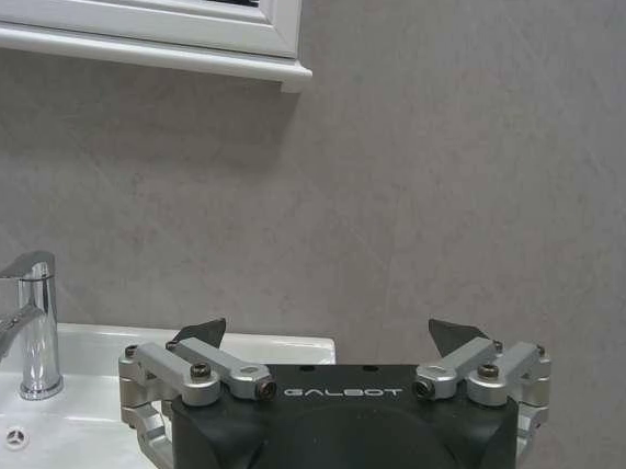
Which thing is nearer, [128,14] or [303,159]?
[128,14]

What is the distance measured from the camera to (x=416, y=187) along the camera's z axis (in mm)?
656

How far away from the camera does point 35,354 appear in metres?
0.54

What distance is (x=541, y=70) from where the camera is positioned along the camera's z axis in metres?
0.64

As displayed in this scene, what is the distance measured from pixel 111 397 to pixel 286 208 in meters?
0.36

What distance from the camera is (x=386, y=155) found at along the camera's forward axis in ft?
2.10

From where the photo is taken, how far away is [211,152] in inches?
23.78

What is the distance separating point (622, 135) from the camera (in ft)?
2.19

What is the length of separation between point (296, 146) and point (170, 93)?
0.19 metres

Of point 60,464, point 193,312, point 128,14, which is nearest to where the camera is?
point 128,14

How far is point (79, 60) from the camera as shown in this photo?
0.56 m

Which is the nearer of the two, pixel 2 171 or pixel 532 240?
pixel 2 171

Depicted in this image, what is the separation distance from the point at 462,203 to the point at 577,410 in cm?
45.2

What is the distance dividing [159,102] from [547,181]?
1.961ft

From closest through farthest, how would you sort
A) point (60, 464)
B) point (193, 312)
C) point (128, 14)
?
point (128, 14), point (60, 464), point (193, 312)

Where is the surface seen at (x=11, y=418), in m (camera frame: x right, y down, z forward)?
(-0.373, 0.227, 0.522)

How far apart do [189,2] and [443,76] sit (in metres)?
0.36

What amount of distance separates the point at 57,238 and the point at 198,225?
19.9 cm

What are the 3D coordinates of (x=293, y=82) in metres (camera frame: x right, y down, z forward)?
(-0.026, -0.197, 0.551)

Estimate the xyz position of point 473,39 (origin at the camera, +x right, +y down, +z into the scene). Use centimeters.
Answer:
(23.1, -28.2, 61.3)

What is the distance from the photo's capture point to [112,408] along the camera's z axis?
1.846 ft

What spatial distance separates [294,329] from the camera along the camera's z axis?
681 mm

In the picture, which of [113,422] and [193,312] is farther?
[193,312]
